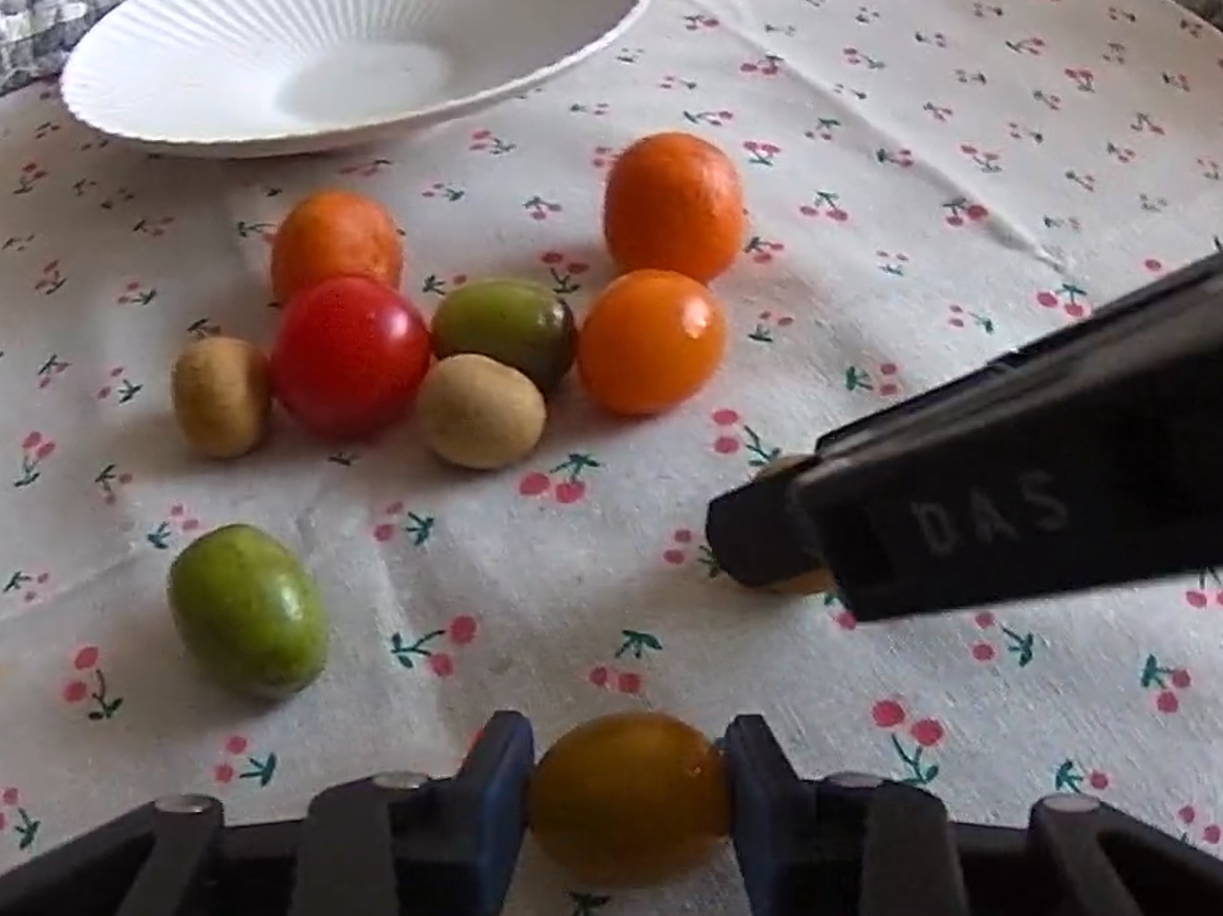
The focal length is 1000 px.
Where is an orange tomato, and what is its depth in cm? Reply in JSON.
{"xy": [650, 342], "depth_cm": 22.3}
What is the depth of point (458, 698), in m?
0.188
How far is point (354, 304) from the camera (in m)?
0.220
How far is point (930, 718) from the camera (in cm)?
18.2
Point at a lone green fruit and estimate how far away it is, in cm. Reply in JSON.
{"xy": [246, 612], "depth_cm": 17.5}
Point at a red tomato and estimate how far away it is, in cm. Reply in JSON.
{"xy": [350, 355], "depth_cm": 21.8}
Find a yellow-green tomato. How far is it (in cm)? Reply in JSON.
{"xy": [628, 796], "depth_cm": 13.6}
